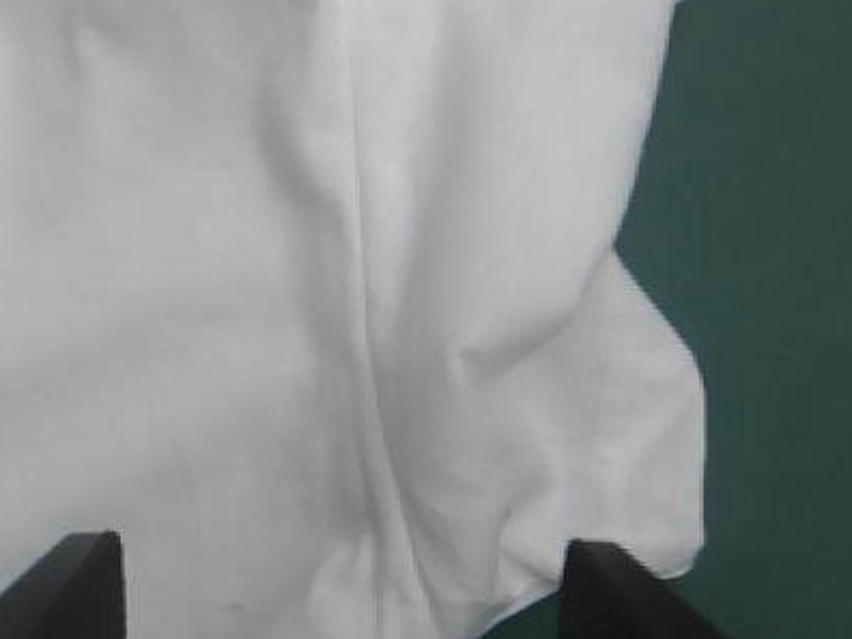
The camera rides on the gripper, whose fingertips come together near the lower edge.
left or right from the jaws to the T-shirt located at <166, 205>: Left
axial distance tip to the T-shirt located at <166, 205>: 13.5 cm
